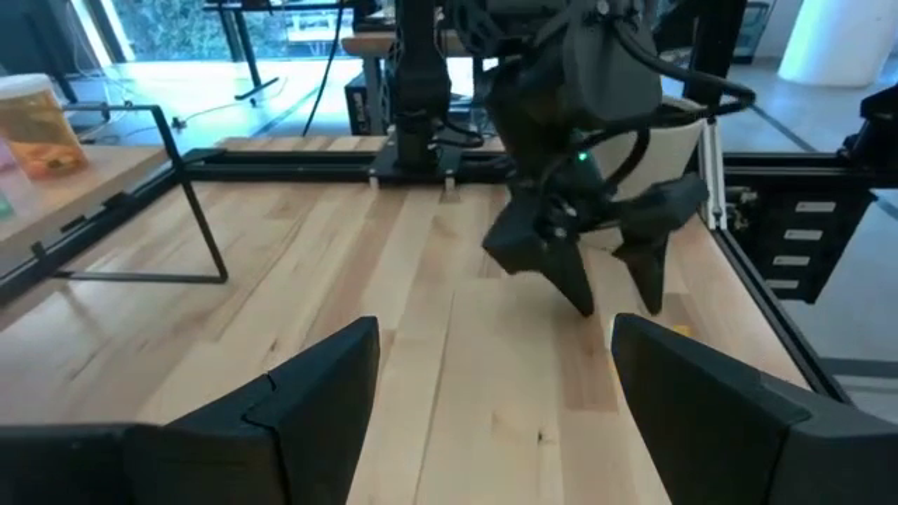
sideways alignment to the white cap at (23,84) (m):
left by 0.317
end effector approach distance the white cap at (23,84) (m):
0.245
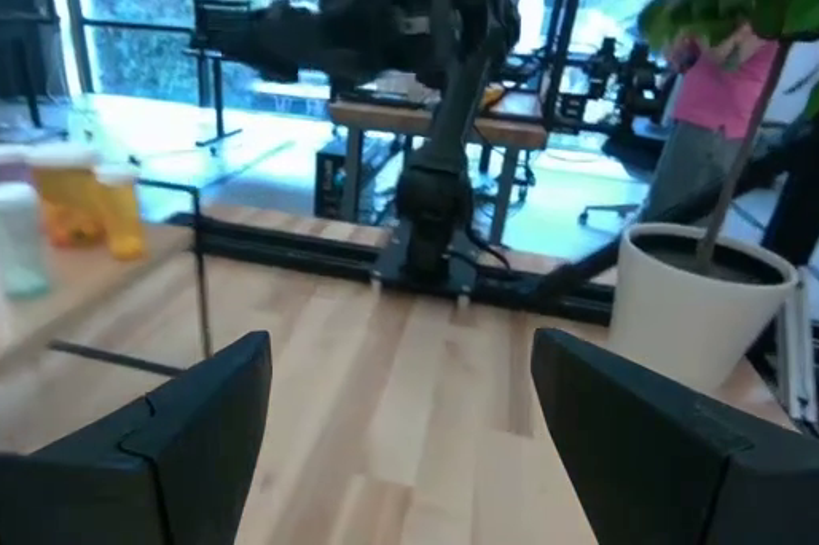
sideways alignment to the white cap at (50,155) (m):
left by 0.213
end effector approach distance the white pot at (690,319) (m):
0.272
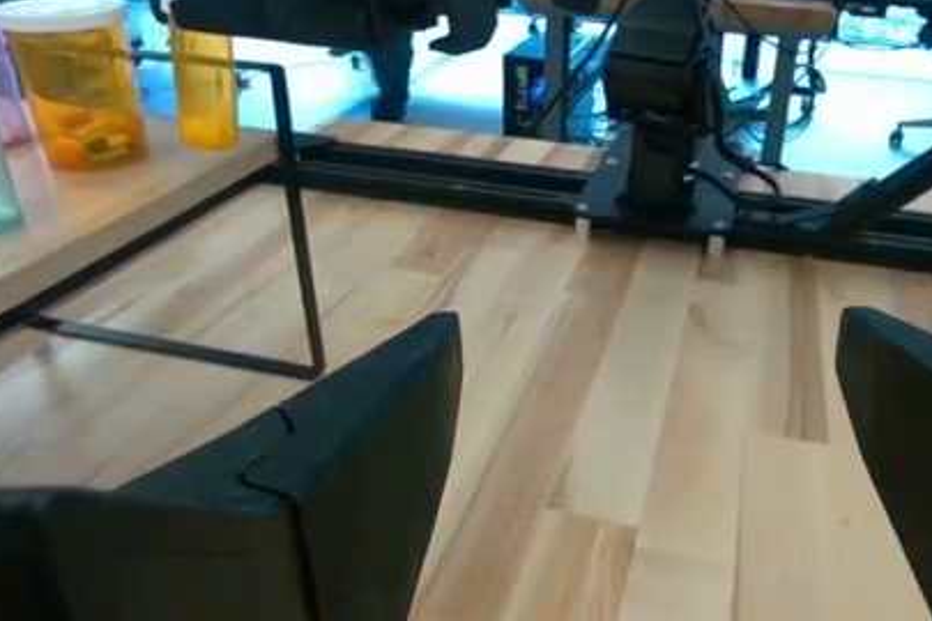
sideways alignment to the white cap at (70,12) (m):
left by 0.223
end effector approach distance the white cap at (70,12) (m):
0.219
